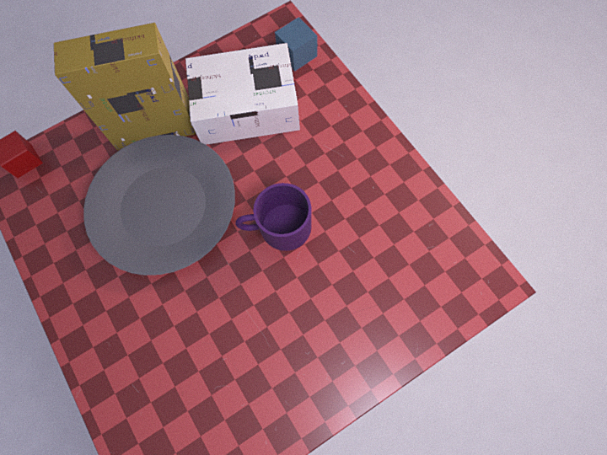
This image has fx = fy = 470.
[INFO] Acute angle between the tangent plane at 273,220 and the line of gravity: 90 deg
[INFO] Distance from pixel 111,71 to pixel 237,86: 7.8 inches
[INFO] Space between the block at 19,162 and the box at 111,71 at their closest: 5.1 inches
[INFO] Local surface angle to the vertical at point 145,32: 90 deg
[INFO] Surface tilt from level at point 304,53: 90 deg
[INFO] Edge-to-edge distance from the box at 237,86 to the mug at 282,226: 5.2 inches
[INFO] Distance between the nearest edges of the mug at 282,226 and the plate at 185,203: 0.8 inches
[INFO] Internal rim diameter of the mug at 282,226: 3.1 inches
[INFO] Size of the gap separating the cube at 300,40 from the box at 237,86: 0.3 inches
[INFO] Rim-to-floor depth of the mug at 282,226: 2.8 inches
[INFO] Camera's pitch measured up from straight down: 20 deg
